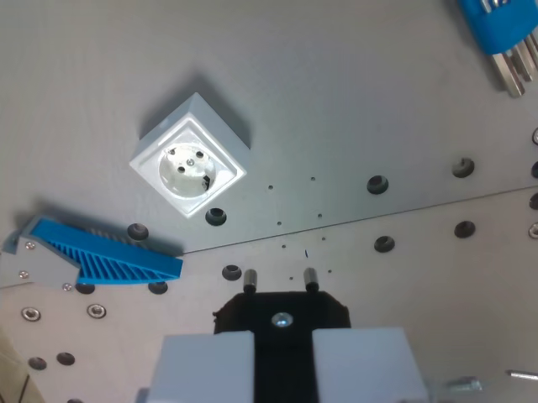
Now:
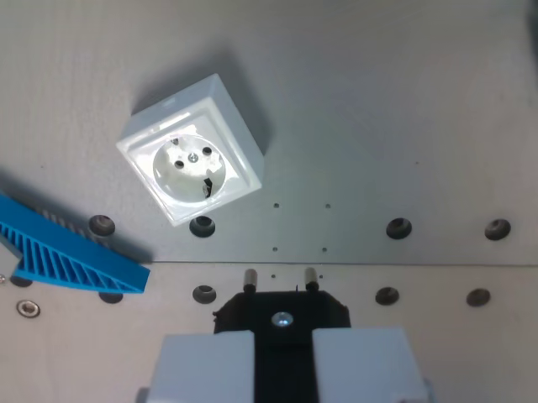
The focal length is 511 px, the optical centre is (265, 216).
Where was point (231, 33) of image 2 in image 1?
[199, 58]
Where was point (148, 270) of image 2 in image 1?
[181, 260]
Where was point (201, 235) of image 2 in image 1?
[216, 224]
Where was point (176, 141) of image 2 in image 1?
[172, 152]
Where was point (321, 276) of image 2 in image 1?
[323, 238]
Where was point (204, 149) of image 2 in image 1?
[197, 154]
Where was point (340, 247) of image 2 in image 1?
[333, 210]
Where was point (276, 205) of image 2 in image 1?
[270, 187]
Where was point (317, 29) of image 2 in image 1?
[265, 40]
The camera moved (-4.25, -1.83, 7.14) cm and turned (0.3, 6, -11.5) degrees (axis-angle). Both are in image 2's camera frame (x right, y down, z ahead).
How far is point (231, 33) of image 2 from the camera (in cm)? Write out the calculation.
Same point in image 1: (199, 58)
Lens distortion: small
With the camera's turn undone = (199, 58) rotated by (-0.3, -6, 11.5) degrees = (178, 43)
Disparity in x = 178 − 231 = -53 px
Pixels from centre = 178 − 265 = -87 px
Depth = (focal length × move right − pixels from centre × move ahead) / disparity = (511 × (-4.25) − (-87) × 7.14) / (-53) = (-2171.75 − (-621.18)) / (-53) = -1550.57 / (-53) = 29.3 cm
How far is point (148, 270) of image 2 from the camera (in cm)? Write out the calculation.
Same point in image 1: (181, 260)
Lens distortion: small
With the camera's turn undone = (181, 260) rotated by (-0.3, -6, 11.5) degrees = (118, 240)
Disparity in x = 118 − 148 = -30 px
Pixels from centre = 118 − 265 = -147 px
Depth = (focal length × move right − pixels from centre × move ahead) / disparity = (511 × (-4.25) − (-147) × 7.14) / (-30) = (-2171.75 − (-1049.58)) / (-30) = -1122.17 / (-30) = 37.4 cm
